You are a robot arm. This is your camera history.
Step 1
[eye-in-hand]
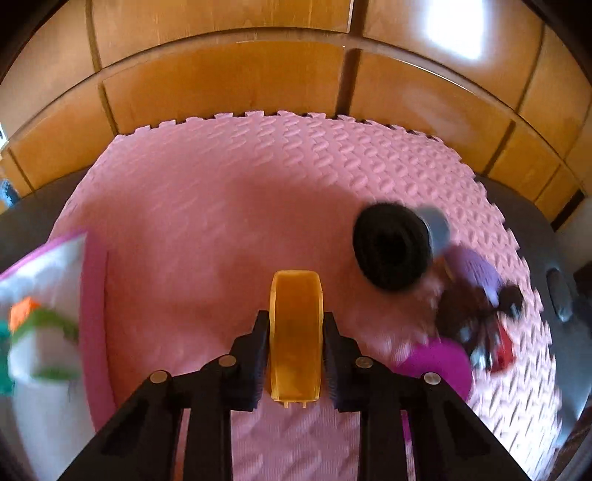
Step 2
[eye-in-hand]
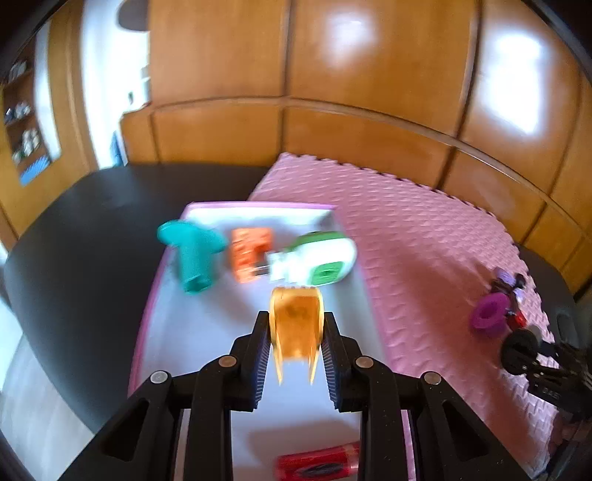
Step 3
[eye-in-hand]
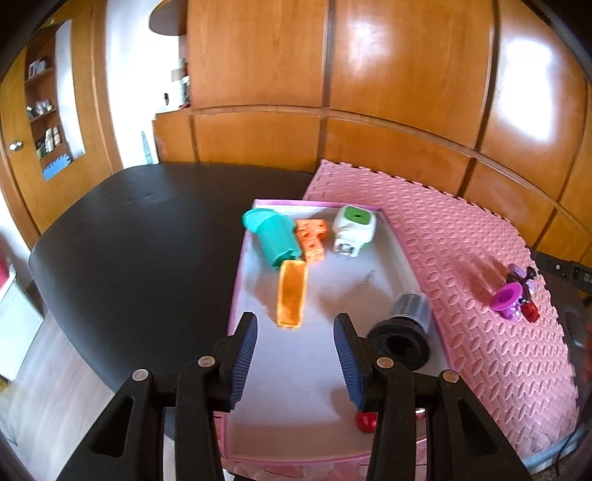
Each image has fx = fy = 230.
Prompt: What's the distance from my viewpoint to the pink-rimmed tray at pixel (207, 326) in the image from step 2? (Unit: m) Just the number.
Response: 0.185

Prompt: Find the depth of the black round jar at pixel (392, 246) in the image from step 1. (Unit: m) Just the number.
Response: 0.128

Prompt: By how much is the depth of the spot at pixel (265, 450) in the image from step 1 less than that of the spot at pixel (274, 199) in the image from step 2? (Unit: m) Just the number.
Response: 0.246

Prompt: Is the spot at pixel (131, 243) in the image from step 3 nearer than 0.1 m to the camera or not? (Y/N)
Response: N

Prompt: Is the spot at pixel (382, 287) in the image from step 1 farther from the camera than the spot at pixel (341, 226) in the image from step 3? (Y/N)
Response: N

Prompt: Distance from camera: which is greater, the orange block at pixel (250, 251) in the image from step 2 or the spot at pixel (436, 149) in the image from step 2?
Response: spot at pixel (436, 149) in the image from step 2

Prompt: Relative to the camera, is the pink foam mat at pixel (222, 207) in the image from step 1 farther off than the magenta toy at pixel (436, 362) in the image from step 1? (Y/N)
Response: Y

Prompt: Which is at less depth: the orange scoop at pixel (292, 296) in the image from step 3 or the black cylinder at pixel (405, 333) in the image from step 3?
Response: black cylinder

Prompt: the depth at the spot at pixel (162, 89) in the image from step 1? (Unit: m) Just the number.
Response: 0.223

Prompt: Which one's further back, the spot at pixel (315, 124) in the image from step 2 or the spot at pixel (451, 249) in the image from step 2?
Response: spot at pixel (315, 124) in the image from step 2

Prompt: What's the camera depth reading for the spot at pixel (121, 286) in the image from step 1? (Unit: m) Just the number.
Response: 0.130

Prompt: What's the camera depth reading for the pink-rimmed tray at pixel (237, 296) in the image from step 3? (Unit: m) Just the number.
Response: 0.198

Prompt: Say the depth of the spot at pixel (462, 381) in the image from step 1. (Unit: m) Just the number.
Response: 0.071

